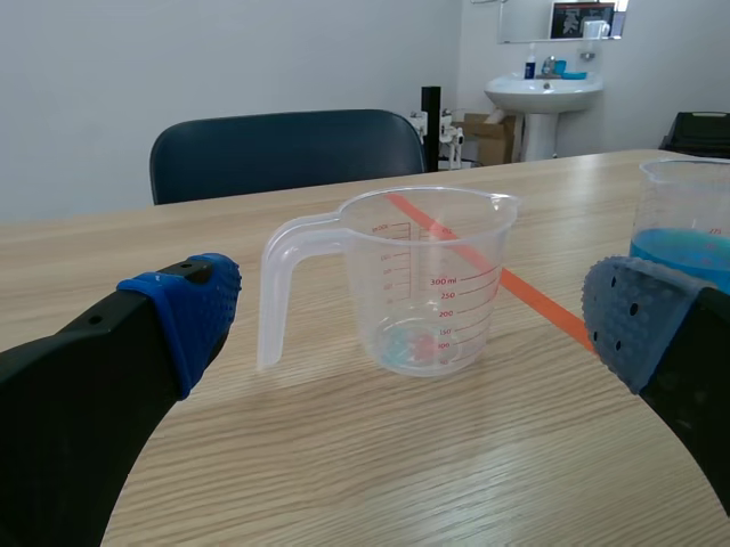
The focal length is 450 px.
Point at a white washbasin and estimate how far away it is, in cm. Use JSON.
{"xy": [516, 94], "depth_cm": 212.7}
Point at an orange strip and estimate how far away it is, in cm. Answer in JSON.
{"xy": [549, 308], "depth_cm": 31.5}
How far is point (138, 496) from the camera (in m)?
0.19
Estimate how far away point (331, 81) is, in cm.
168.0
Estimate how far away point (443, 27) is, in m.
2.13
